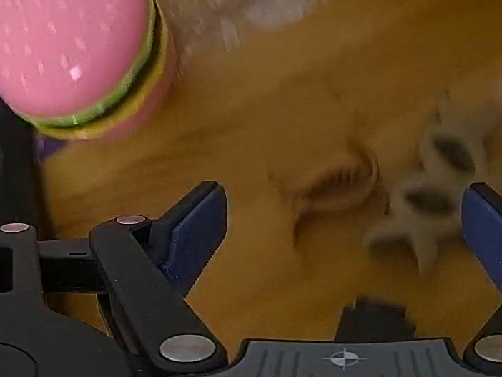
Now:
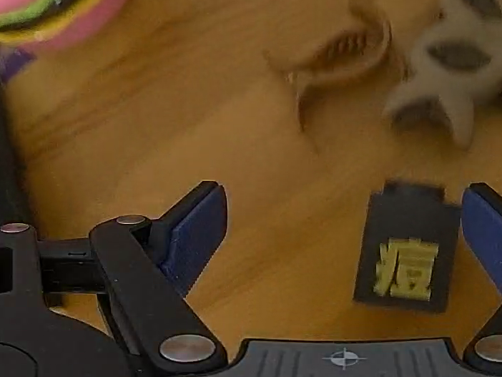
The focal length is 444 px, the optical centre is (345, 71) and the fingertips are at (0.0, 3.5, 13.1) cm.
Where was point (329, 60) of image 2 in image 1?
[324, 190]
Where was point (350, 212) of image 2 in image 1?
[325, 319]
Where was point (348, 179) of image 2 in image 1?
[327, 292]
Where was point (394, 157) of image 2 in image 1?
[367, 279]
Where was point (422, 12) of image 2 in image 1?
[406, 159]
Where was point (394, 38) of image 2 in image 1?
[380, 177]
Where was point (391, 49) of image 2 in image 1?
[377, 187]
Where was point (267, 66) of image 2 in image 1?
[271, 184]
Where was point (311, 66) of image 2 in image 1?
[308, 194]
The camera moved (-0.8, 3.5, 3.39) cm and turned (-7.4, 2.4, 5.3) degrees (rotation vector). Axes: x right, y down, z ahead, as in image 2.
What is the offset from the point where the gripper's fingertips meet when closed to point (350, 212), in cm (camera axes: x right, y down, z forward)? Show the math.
In image 1: (325, 319)
Lens distortion: too large to triangulate
Depth ≈ 15.2 cm
Right of the camera ≈ 0.2 cm
Down from the camera ≈ 5.0 cm
Offset = (right, down, depth) - fingertips = (0.2, 5.0, 15.2) - (0.0, 3.5, 13.1) = (0.2, 1.5, 2.1) cm
Would the fingertips close on that exact spot? no
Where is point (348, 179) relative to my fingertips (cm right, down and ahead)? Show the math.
In image 1: (327, 292)
Lens distortion: too large to triangulate
Depth ≈ 15.7 cm
Right of the camera = (x - centre x) * depth / focal length = (348 - 345) * 15.7 / 444 = 0.1 cm
Down from the camera = (y - centre y) * depth / focal length = (179 - 71) * 15.7 / 444 = 3.8 cm
Offset = (right, down, depth) - fingertips = (0.1, 3.8, 15.7) - (0.0, 3.5, 13.1) = (0.1, 0.3, 2.6) cm
Would the fingertips close on that exact spot? no
